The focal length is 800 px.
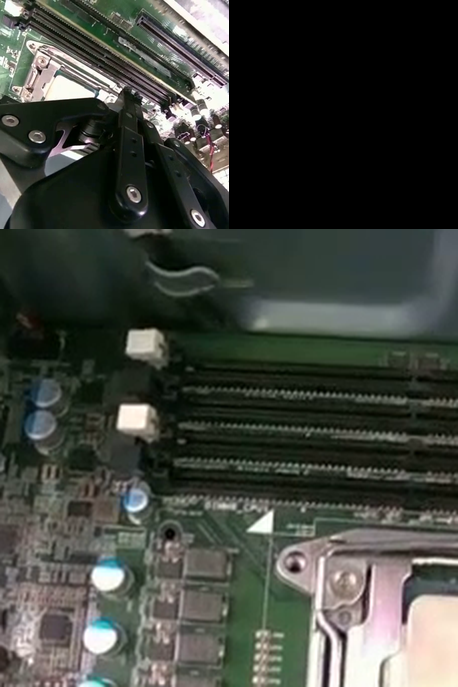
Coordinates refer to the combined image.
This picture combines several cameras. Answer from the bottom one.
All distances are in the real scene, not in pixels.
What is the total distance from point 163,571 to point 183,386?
0.157ft

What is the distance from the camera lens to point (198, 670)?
0.188 m

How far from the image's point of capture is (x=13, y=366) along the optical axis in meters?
0.223

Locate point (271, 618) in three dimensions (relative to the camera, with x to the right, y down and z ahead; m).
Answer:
(0.011, 0.039, 0.192)

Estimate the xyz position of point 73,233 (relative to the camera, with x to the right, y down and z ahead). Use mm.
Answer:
(-35, -50, 189)

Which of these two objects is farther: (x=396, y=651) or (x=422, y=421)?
(x=422, y=421)

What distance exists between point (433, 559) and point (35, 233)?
11.9cm

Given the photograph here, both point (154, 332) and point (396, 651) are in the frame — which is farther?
point (154, 332)

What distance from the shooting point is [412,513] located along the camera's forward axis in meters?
0.199

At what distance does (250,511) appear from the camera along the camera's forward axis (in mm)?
203

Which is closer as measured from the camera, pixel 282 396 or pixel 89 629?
pixel 89 629

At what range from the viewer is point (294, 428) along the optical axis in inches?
8.20

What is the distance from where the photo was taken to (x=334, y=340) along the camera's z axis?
8.54 inches

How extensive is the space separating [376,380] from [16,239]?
93 millimetres

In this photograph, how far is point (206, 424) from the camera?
21.0cm

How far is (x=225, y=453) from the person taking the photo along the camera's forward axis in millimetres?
205

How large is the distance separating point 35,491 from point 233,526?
0.173 ft
